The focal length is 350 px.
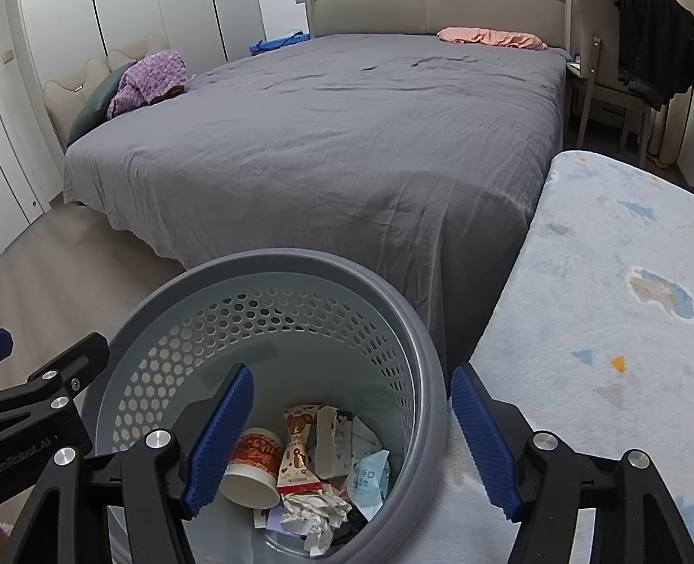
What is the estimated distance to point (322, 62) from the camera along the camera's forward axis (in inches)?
41.56

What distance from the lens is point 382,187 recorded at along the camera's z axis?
336 mm

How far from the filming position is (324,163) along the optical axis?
380 mm

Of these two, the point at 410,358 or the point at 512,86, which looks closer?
the point at 410,358

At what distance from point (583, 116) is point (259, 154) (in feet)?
4.611

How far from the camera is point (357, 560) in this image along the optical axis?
116mm

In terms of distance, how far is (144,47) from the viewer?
65.02 inches

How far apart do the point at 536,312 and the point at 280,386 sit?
11.18 inches

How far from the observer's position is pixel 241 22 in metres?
2.253

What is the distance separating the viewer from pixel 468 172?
323 millimetres

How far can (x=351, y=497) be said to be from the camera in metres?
0.293

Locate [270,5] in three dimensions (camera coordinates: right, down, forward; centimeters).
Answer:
(-68.0, -243.4, 228.0)

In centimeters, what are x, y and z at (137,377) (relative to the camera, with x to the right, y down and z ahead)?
(-18.5, 8.3, 25.6)

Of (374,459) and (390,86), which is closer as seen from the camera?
(374,459)

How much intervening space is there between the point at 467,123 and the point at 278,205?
0.268 m

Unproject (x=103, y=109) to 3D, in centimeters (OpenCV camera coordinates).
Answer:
(-114.7, -81.8, 118.1)

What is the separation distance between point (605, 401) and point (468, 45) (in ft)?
5.585

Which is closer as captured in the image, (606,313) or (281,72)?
(606,313)

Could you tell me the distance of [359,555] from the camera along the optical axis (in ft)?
0.385

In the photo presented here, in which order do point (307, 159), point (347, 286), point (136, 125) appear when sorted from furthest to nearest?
point (136, 125), point (307, 159), point (347, 286)

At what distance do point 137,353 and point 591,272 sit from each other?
400 mm

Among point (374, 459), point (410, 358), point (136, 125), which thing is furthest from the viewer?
point (136, 125)

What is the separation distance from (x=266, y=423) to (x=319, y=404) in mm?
72
